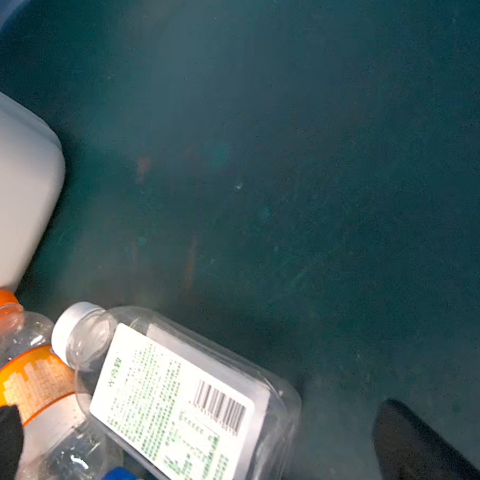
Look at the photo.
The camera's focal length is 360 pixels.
Tell me how far into the scene the white printed label at (162,404) sits, measured from the camera. roughly 19.5 cm
how long is the thing, the white printed label at (162,404) roughly 9.0 cm
The white printed label at (162,404) — how wide is it in reality? roughly 5.3 cm
